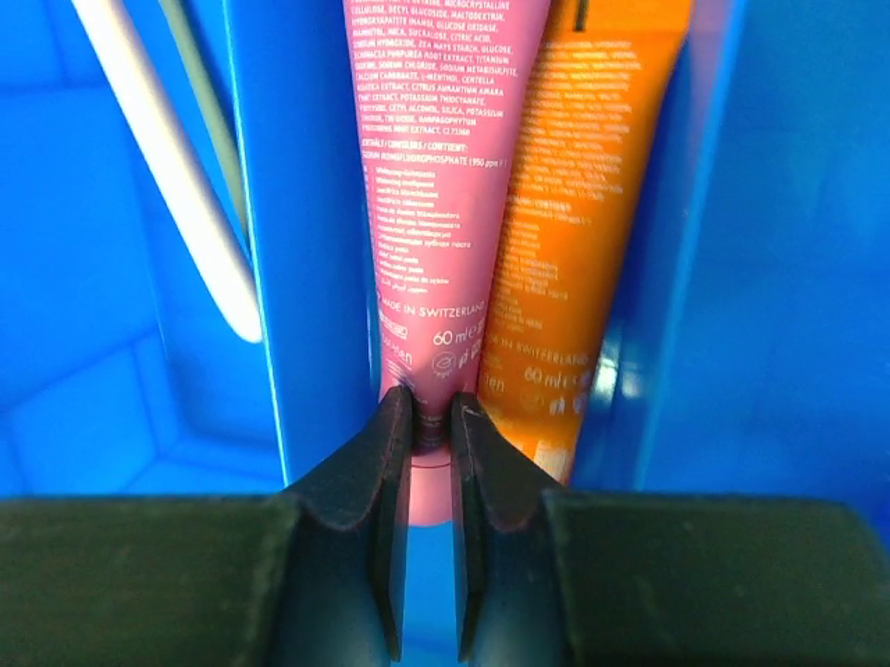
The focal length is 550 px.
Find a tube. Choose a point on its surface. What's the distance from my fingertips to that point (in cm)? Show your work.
Where the fingertips would meet: pixel (431, 400), depth ≈ 14.9 cm
Tube: pixel (607, 59), depth ≈ 10.9 cm
Forward = object depth − fingertip depth = 10.9 − 14.9 = -4.0 cm
Right of the fingertips ≈ 3.6 cm
Down from the fingertips ≈ -7.4 cm
Distance = √(forward² + right² + down²) = √((-4.0)² + 3.6² + (-7.4)²) = 9.1 cm
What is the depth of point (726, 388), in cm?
16.0
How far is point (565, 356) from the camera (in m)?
0.135
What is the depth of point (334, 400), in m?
0.163
